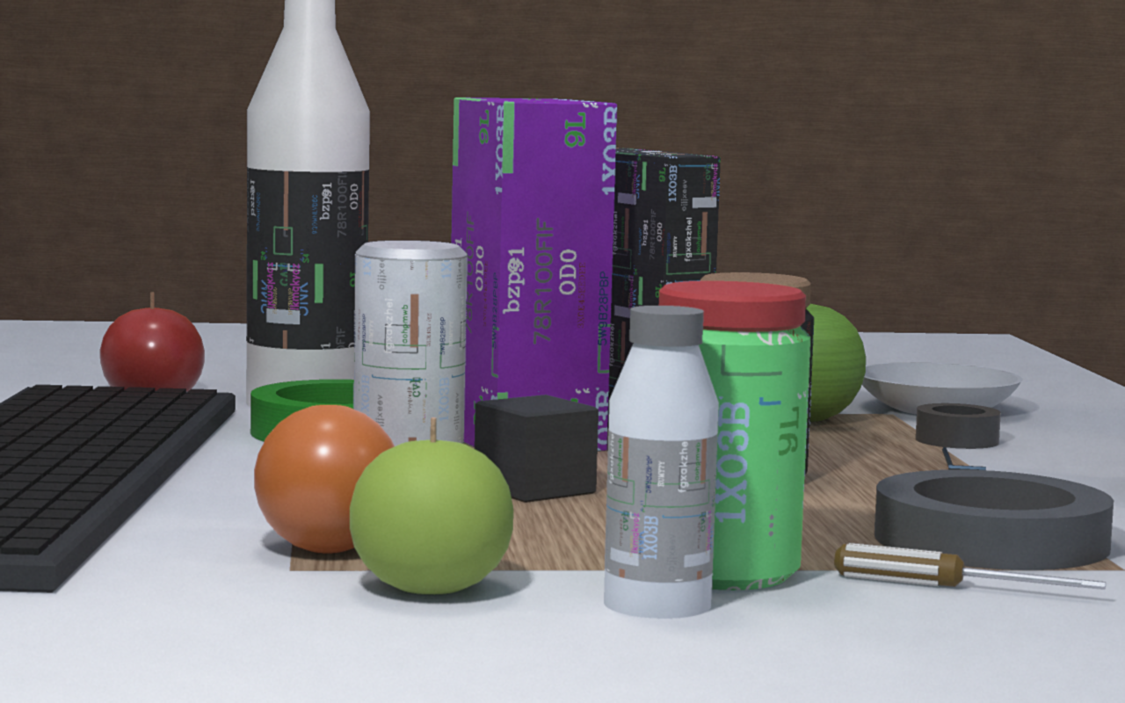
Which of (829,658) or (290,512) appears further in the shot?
(290,512)

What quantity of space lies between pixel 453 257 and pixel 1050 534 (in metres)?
0.302

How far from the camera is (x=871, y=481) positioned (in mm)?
1149

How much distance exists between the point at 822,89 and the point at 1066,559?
2930 mm

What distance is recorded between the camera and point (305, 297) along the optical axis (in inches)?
51.22

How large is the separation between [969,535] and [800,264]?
293.9cm

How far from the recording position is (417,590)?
0.877m

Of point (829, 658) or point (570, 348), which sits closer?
point (829, 658)

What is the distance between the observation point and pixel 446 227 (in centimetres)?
401.1

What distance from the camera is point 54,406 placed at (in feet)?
4.002

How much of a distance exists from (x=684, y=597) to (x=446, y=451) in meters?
0.115

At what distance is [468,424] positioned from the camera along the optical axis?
1.220m

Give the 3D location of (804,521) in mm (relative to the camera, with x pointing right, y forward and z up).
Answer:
(120, 1045, -84)

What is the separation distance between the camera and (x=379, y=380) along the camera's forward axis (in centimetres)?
99.1

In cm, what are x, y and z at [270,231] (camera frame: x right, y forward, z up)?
(-18.0, 130.0, 7.4)

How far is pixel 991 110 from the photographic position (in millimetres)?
3766

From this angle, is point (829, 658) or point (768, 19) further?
point (768, 19)
